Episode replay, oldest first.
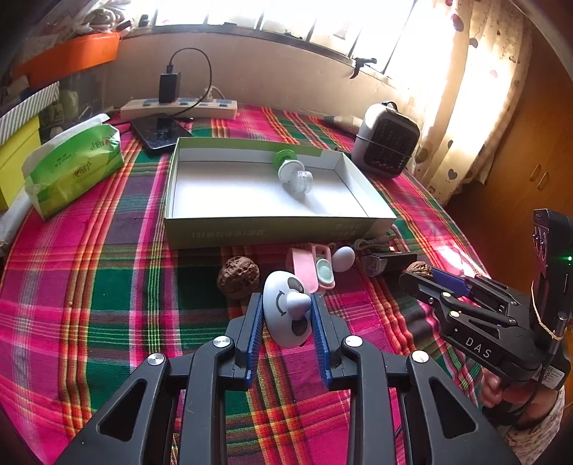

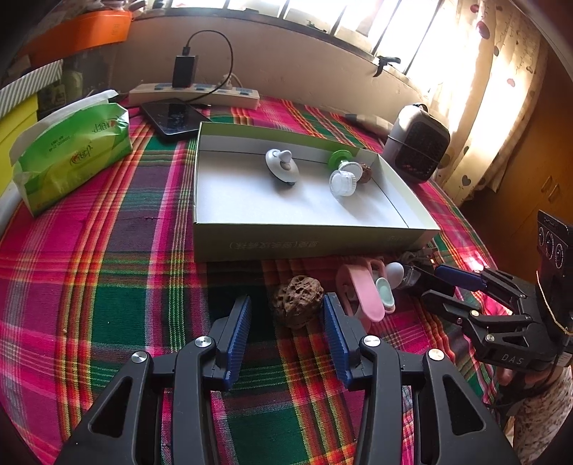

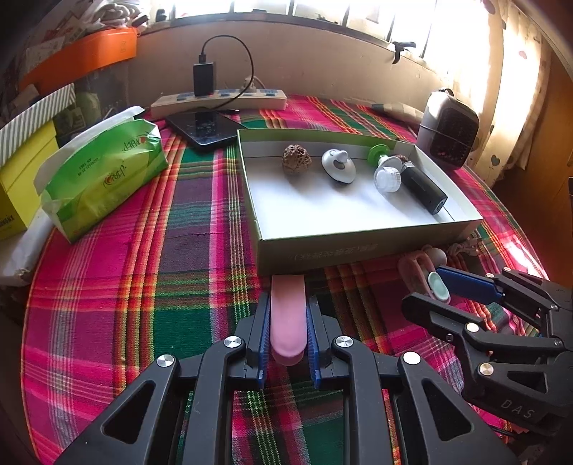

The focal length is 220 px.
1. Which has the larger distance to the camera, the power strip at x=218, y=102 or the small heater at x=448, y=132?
The power strip
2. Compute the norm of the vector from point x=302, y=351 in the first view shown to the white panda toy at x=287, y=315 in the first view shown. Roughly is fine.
6 cm
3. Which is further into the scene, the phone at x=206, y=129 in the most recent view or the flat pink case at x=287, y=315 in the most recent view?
The phone
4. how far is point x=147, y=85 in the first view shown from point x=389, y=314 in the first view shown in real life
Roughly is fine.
68 cm
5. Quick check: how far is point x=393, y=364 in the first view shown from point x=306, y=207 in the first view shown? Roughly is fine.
21 cm
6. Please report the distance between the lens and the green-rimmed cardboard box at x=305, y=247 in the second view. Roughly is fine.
15 cm
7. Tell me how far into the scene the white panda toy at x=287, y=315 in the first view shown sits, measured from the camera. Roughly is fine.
11 cm
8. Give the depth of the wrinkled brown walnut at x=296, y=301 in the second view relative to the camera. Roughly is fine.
11 cm
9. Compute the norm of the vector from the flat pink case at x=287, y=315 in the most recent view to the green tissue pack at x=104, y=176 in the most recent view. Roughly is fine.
19 cm
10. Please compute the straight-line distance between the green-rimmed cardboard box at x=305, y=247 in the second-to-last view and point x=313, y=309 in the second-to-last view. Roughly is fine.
5 cm
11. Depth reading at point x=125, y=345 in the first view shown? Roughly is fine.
11 cm
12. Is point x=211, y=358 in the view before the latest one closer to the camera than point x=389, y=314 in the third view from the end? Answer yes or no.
Yes
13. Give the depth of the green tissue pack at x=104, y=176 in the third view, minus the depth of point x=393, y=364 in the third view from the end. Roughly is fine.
7 cm
